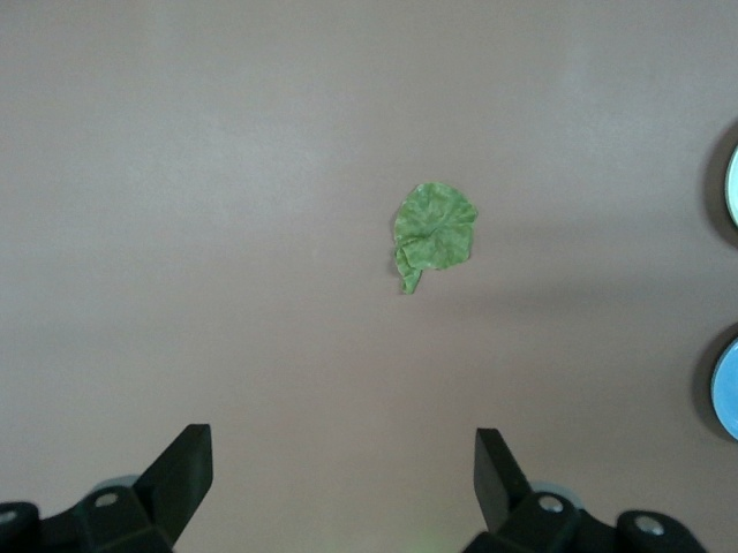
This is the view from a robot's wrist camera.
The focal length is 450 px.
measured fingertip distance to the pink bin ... No pink bin visible.
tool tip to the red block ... Red block not visible.
